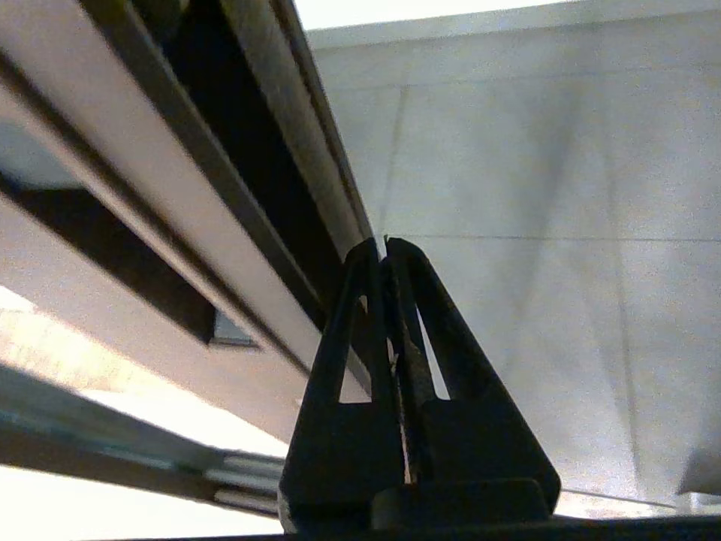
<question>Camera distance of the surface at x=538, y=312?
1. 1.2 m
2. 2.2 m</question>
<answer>1</answer>
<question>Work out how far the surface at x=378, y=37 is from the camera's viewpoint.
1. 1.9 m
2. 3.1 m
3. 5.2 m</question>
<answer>1</answer>
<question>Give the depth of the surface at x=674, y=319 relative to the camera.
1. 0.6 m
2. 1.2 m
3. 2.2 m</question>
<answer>2</answer>
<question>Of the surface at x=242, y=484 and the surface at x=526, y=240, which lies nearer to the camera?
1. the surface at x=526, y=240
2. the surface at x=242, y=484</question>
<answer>2</answer>
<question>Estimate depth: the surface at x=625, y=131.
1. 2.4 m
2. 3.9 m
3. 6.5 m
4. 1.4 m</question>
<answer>4</answer>
